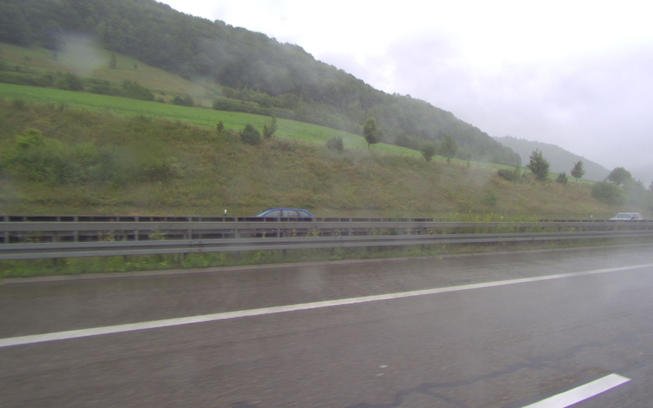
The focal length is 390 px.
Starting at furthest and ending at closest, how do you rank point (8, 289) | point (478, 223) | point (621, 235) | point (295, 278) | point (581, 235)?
point (621, 235) > point (581, 235) > point (478, 223) > point (295, 278) > point (8, 289)

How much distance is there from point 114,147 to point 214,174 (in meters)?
8.25

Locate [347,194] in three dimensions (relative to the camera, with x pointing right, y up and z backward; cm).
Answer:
(218, 89, -3988)

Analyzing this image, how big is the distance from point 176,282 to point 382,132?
4987 centimetres

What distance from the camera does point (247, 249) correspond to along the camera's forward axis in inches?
443

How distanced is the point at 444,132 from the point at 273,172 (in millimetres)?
34920

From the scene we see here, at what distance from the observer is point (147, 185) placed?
31.2 metres

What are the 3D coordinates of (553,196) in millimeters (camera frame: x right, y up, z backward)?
(37065, 1274, -62522)

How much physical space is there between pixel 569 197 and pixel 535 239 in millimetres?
58841

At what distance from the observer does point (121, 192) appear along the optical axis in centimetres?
2998

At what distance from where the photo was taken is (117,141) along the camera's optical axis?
3788 cm

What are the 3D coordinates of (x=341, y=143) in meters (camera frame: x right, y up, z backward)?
(2.13, 7.90, -53.22)

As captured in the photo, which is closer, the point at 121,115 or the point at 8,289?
the point at 8,289

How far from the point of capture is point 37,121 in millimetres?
37016

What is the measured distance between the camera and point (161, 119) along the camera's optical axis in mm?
44199

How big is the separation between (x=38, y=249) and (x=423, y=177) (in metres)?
48.4

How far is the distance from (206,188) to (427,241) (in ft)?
78.3

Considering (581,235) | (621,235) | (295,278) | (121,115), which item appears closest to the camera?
(295,278)

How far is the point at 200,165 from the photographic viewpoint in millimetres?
37400

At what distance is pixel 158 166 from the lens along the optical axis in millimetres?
34937

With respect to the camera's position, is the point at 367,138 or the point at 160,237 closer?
the point at 160,237

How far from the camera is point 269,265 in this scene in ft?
35.0

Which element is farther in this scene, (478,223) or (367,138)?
(367,138)
